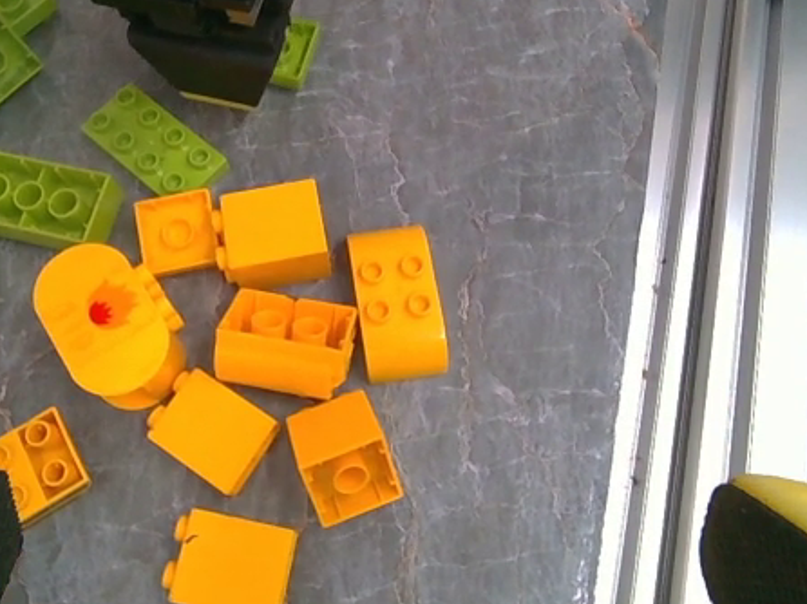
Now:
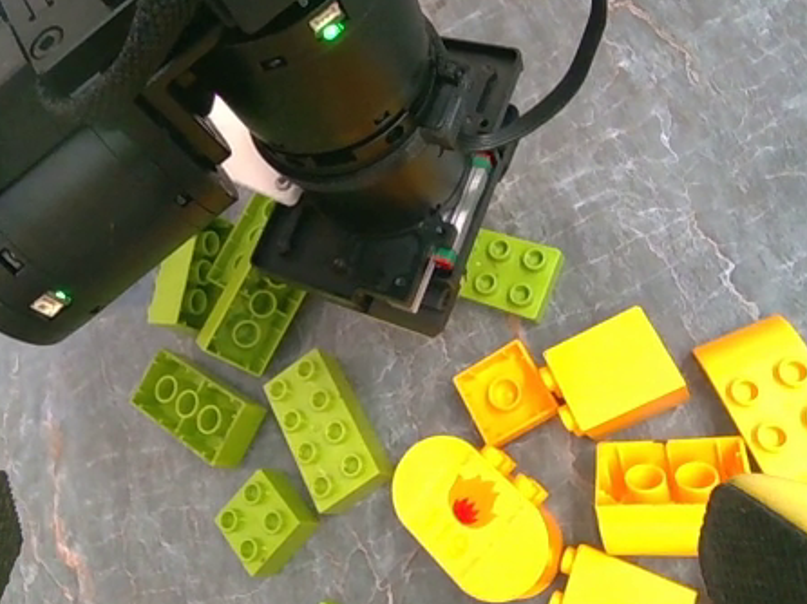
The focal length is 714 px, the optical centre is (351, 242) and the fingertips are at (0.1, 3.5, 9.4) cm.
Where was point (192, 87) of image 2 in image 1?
out of view
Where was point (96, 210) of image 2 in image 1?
out of view
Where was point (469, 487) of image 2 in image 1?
[112, 293]
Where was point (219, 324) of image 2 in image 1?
out of view
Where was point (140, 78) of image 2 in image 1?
out of view
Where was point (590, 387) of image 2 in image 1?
[249, 234]
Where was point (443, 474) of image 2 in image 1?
[92, 276]
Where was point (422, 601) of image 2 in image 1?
[34, 398]
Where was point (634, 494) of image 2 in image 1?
[253, 328]
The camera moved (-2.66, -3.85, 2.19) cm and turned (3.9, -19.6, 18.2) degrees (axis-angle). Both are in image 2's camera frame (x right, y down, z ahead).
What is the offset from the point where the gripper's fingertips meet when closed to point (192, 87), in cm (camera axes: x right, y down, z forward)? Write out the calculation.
Same point in image 1: out of view, so can't triangulate
Depth ~ 16.2 cm
Right of the camera = (x - centre x) * depth / focal length = (192 - 351) * 16.2 / 714 = -3.6 cm
Down from the camera = (y - centre y) * depth / focal length = (87 - 242) * 16.2 / 714 = -3.5 cm
Offset = (right, down, depth) - fingertips = (-3.6, -3.5, 16.2) - (0.1, 3.5, 9.4) = (-3.7, -7.0, 6.8) cm
Between the fingers? no
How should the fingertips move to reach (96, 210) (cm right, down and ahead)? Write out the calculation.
Same point in image 1: out of view, so can't triangulate
Depth ~ 15.4 cm
Right of the camera = (x - centre x) * depth / focal length = (96 - 351) * 15.4 / 714 = -5.5 cm
Down from the camera = (y - centre y) * depth / focal length = (210 - 242) * 15.4 / 714 = -0.7 cm
Offset = (right, down, depth) - fingertips = (-5.5, -0.7, 15.4) - (0.1, 3.5, 9.4) = (-5.6, -4.2, 6.0) cm
Between the fingers? no
